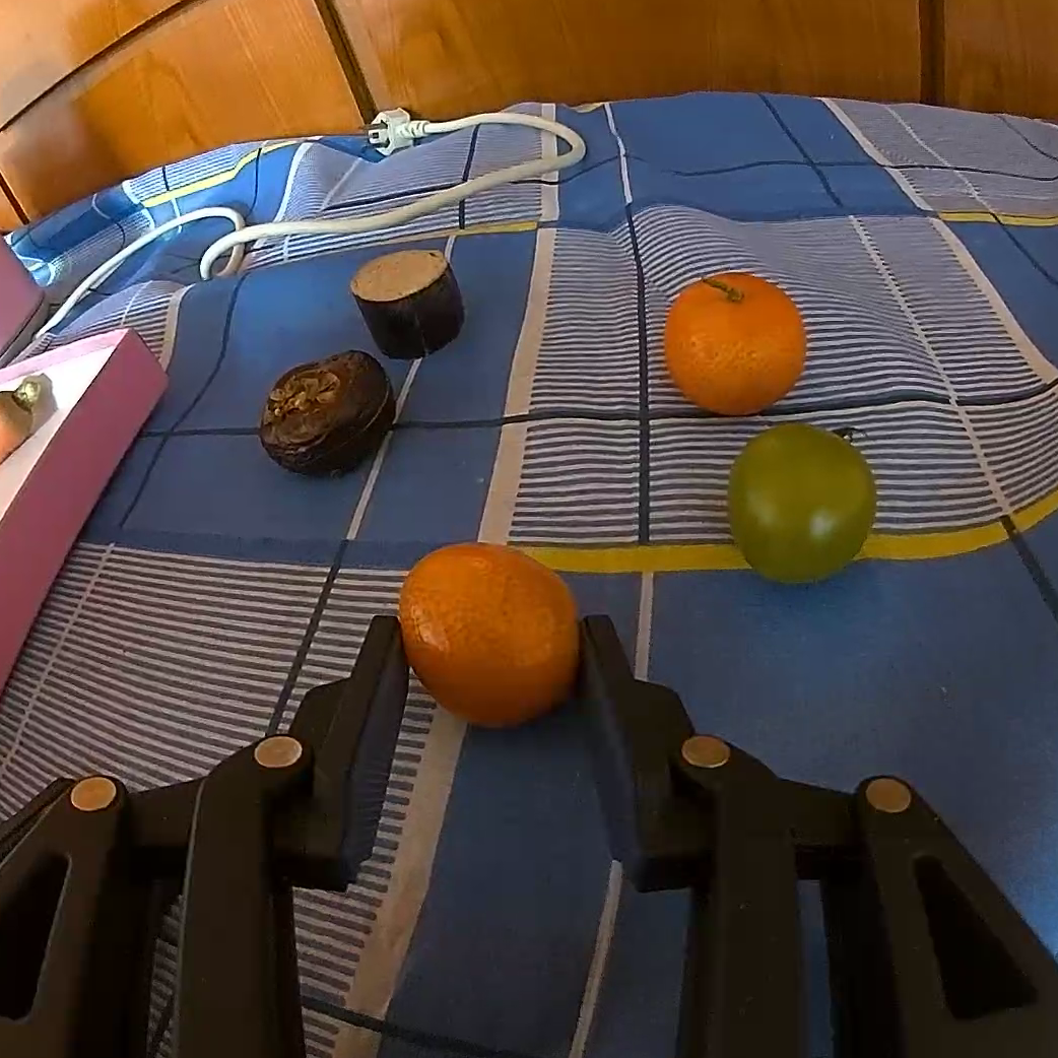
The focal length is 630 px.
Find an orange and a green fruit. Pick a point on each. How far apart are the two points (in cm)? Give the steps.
Orange: pixel (488, 620), depth ~ 10.7 cm
Green fruit: pixel (798, 487), depth ~ 11.4 cm
Difference in the image plane ~ 6.6 cm
Depth difference = 11.4 - 10.7 = 0.7 cm
Total distance = sqrt(difference in the image plane**2 + depth difference**2) = sqrt(6.6**2 + 0.7**2) = 6.6 cm
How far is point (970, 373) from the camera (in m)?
0.148
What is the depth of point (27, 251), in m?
0.441
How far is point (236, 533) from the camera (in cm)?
17.9
